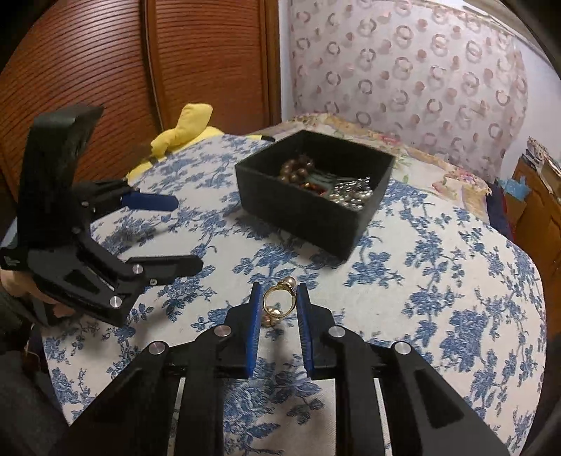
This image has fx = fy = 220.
Does the floral cloth located at column 438, row 281 sit beyond the 10 cm mark from the camera? Return a boolean.
True
distance from the point at column 167, row 163 to the floral cloth located at column 438, row 281 in centimetres?
Straight line: 44.6 cm.
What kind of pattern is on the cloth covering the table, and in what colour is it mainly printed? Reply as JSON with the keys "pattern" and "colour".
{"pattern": "floral", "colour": "blue"}
What's the camera's distance to the point at column 275, row 383 in centimetres?
Close to 11.8 cm.
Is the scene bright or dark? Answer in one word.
Bright
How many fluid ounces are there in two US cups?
Two US cups hold 16 US fluid ounces.
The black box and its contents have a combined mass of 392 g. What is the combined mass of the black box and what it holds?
392 g
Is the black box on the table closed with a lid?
No, it's open.
